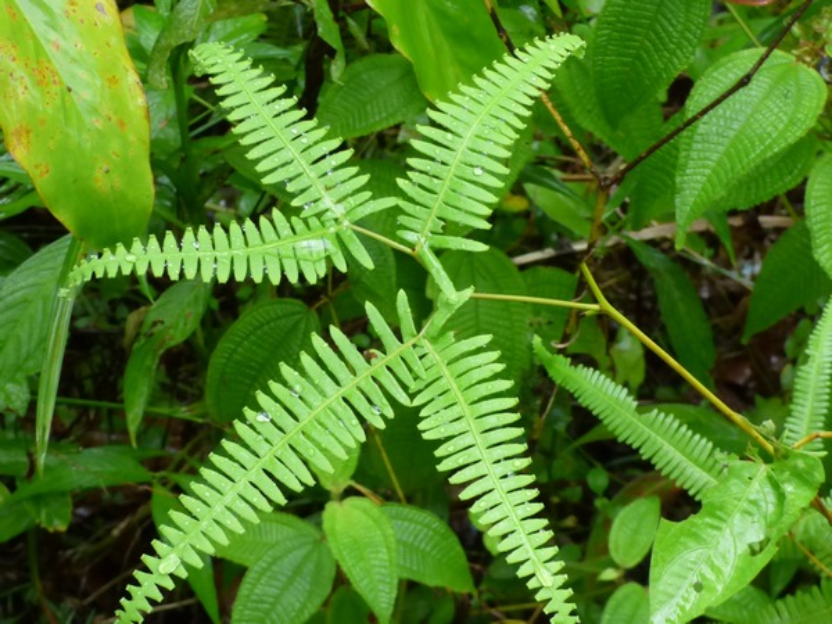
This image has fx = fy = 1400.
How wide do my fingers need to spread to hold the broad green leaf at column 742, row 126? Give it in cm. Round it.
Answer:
Roughly 6 cm.
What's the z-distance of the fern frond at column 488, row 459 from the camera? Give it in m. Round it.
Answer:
Roughly 0.65 m.
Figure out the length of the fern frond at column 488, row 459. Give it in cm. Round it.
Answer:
Roughly 14 cm.
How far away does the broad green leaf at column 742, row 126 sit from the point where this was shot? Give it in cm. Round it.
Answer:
Roughly 86 cm.
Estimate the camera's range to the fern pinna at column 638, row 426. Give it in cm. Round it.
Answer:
Roughly 85 cm.
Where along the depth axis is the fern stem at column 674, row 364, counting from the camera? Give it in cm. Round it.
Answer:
Roughly 78 cm.
